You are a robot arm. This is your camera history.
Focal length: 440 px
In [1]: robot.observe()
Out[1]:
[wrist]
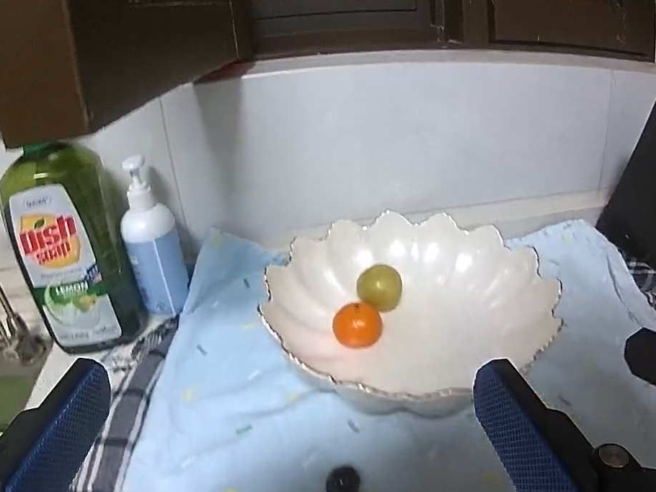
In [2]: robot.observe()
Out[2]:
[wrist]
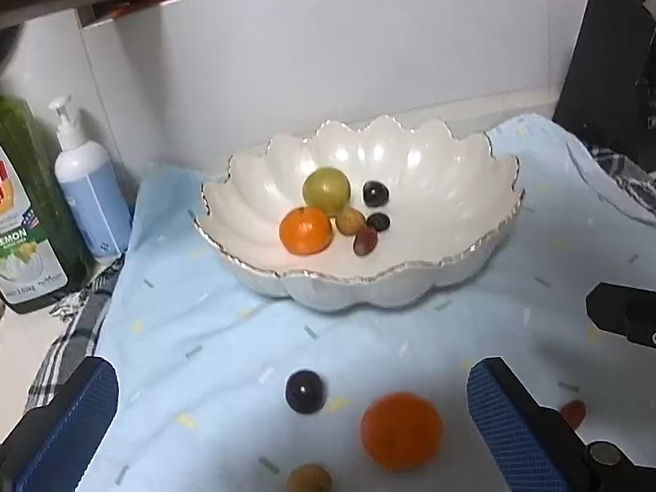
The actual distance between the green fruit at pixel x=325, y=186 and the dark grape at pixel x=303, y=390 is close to 0.21 metres.
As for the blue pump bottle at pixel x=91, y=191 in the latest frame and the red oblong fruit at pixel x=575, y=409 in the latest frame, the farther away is the blue pump bottle.
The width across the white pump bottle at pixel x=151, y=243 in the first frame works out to 0.06 metres.
